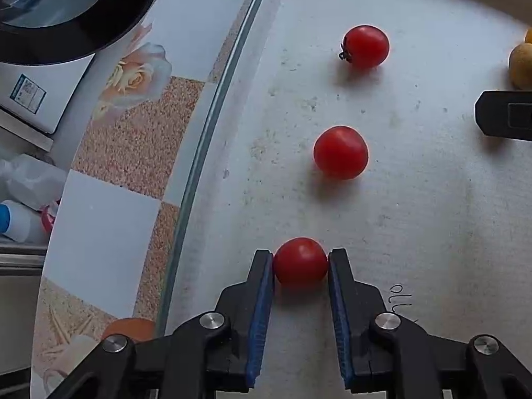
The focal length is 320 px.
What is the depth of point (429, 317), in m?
0.122
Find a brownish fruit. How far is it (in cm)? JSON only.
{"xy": [527, 63], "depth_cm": 13.2}
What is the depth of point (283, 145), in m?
0.143
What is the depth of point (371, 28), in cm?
13.9
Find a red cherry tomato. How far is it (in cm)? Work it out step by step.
Position in the image: (340, 150)
Endpoints: (321, 134), (360, 173)
Size in the image = sqrt((360 - 321)^2 + (173 - 134)^2) = 55 px
Actual size: about 2.2 cm
Depth = focal length * actual size / size in the image = 320 * 2.2 / 55 = 12.8 cm
